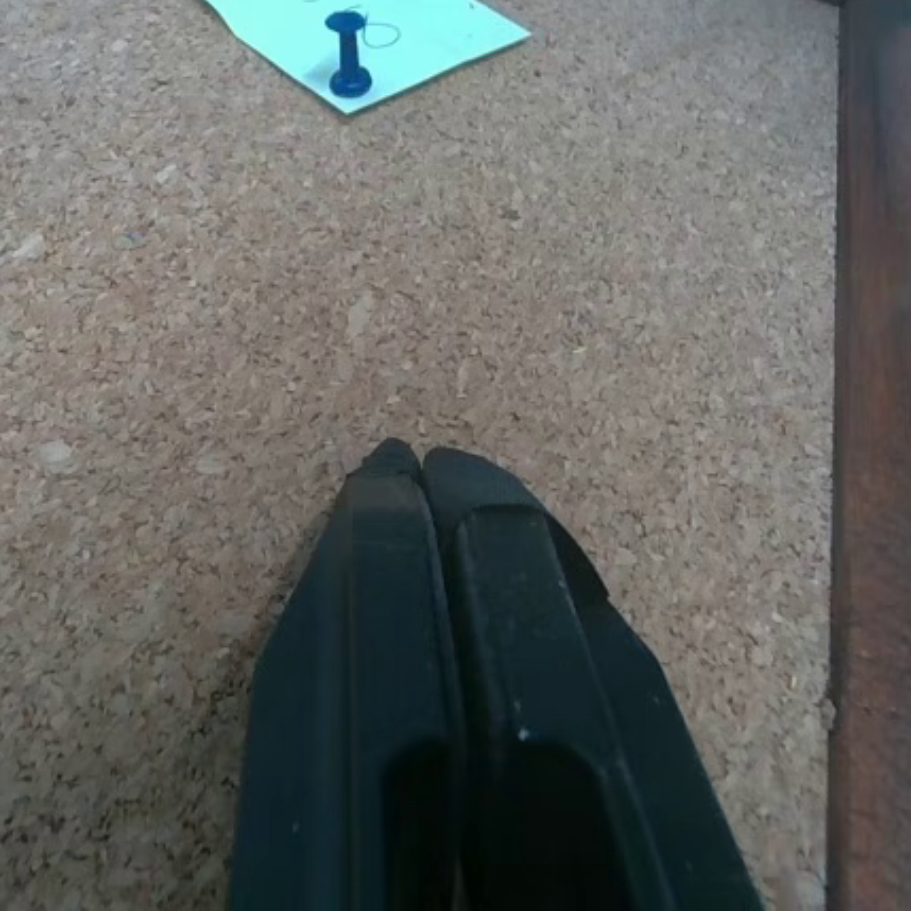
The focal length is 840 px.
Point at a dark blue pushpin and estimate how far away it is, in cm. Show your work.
Pixel: (349, 81)
Edge pixels: (345, 11), (351, 95)
Size in pixels = sqrt((351 - 345)^2 + (95 - 11)^2) = 84 px
Actual size ≈ 1.4 cm
Distance from the camera = focal length * actual size / size in pixels = 840 * 1.4 / 84 = 14.0 cm
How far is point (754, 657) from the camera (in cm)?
9.9
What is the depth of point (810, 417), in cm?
12.2
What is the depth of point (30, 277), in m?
0.118
